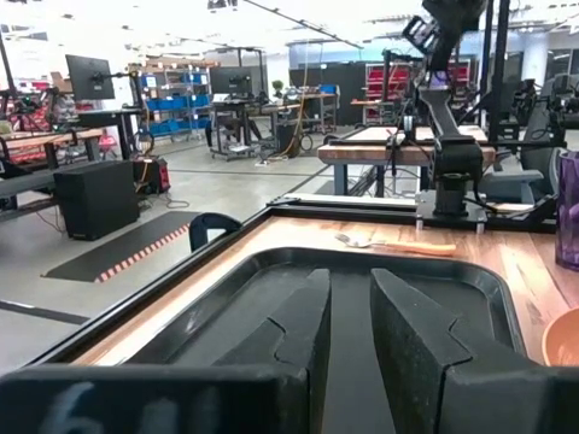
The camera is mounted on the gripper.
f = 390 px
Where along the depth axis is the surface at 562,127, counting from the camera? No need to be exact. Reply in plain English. The surface at 562,127 sits 1.5 m from the camera.
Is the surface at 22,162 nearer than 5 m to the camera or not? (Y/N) Y
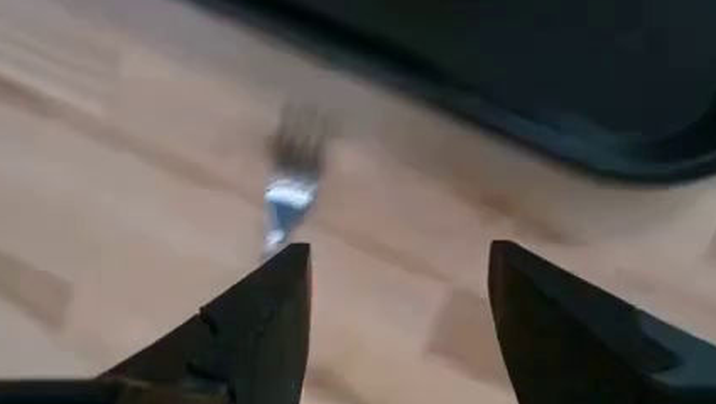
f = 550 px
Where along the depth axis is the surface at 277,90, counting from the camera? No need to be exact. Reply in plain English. The surface at 277,90 sits 0.3 m from the camera.
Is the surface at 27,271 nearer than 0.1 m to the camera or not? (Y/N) N
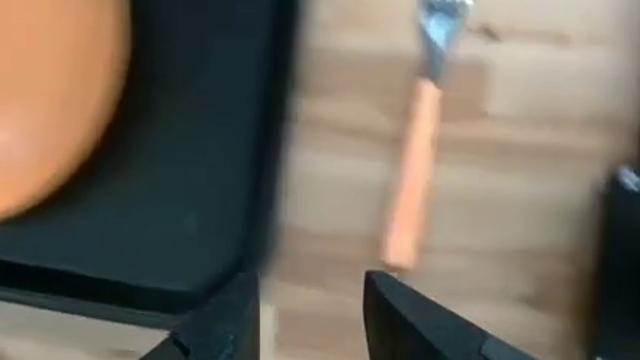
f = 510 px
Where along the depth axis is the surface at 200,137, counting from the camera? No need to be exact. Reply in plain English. The surface at 200,137 sits 0.3 m from the camera.
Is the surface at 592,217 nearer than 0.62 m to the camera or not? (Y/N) Y
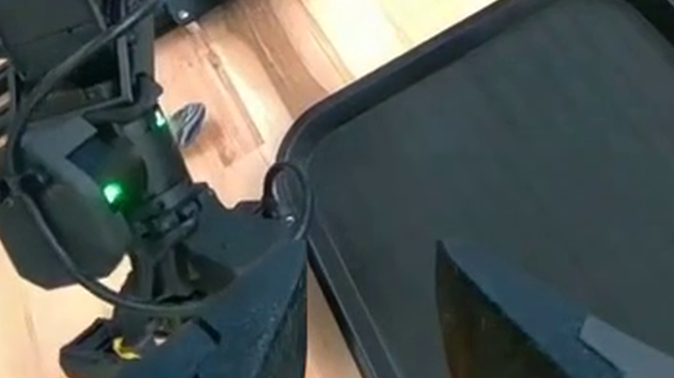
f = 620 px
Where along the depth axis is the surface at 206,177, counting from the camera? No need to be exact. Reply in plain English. The surface at 206,177 sits 0.6 m from the camera.
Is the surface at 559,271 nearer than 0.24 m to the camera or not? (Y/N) N
